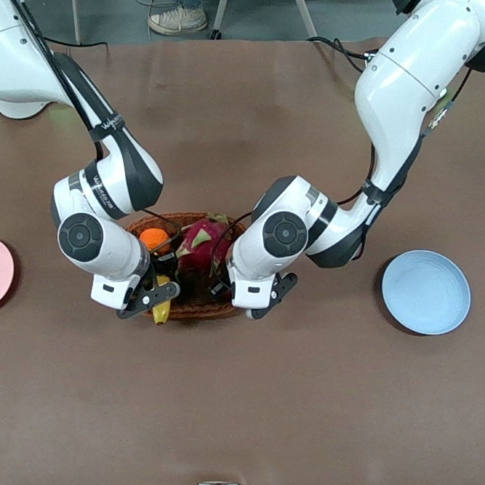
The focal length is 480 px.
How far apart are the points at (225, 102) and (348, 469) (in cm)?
93.9
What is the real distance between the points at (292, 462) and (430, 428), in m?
0.298
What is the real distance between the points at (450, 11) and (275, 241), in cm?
37.3
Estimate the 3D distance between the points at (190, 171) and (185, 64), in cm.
33.9
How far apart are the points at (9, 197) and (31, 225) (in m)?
0.105
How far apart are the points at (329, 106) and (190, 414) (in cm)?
86.8
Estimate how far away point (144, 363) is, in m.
1.060
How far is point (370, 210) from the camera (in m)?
0.757
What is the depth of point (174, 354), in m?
1.065
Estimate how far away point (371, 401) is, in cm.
102.0
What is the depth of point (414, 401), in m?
1.017
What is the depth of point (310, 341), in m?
1.067
